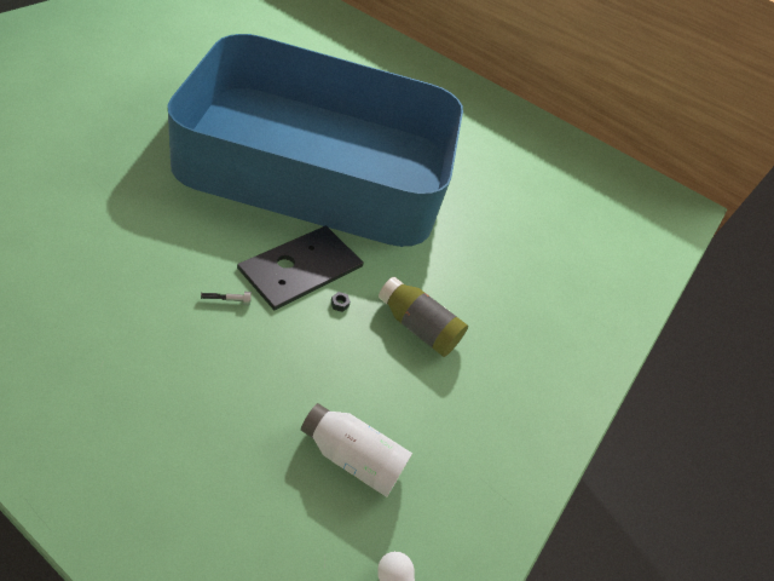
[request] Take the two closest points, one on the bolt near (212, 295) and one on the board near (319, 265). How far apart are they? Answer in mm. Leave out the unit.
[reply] 12
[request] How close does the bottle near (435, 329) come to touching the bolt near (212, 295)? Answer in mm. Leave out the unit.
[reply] 142
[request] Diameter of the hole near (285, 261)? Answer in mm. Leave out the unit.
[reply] 21
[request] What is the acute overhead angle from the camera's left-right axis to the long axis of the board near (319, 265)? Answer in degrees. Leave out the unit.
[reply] 42
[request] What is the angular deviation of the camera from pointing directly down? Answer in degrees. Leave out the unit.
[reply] 43
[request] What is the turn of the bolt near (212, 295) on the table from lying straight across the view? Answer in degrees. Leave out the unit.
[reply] 6
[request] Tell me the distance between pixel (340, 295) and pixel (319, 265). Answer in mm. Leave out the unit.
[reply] 50
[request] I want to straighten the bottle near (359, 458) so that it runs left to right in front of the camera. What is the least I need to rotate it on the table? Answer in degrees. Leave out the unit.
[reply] 29
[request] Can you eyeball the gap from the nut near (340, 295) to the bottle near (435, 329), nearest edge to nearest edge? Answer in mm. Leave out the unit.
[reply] 32
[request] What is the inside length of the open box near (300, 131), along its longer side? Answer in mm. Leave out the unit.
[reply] 352
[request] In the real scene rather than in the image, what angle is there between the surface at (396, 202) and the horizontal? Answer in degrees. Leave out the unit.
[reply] 90
